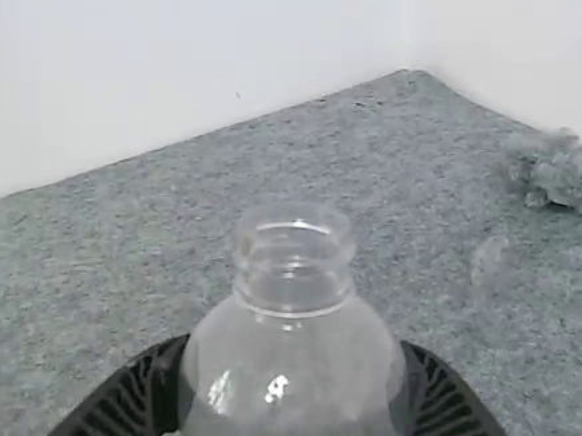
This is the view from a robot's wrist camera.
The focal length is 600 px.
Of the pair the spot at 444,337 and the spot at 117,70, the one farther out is the spot at 117,70.
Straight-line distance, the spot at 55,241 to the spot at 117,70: 15.1cm.
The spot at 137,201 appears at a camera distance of 46.7cm.
